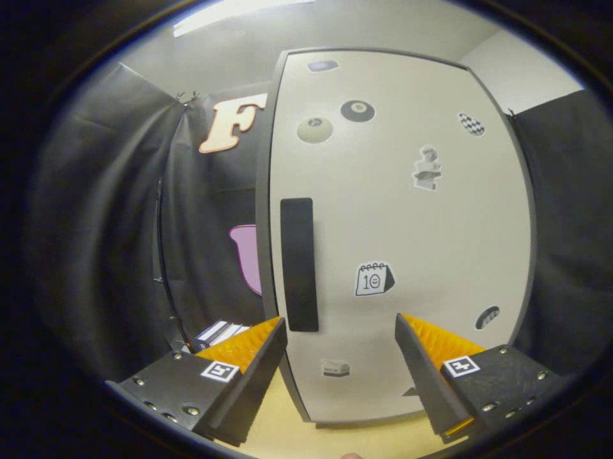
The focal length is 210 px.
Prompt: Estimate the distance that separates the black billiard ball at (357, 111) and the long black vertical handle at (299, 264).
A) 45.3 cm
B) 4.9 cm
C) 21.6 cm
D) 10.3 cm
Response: C) 21.6 cm

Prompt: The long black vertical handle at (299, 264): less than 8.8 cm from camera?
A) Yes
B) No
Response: B) No

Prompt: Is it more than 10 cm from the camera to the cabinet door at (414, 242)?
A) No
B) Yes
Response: B) Yes

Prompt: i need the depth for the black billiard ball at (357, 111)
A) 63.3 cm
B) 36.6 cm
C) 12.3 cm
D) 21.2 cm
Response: D) 21.2 cm

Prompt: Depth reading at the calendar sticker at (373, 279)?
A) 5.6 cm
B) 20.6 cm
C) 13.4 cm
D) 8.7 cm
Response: B) 20.6 cm

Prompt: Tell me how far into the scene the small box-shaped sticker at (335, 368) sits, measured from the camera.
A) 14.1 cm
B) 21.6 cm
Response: B) 21.6 cm

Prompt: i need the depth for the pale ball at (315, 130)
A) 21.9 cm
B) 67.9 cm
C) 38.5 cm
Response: A) 21.9 cm

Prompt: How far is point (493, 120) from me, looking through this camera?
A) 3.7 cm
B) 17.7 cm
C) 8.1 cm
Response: B) 17.7 cm

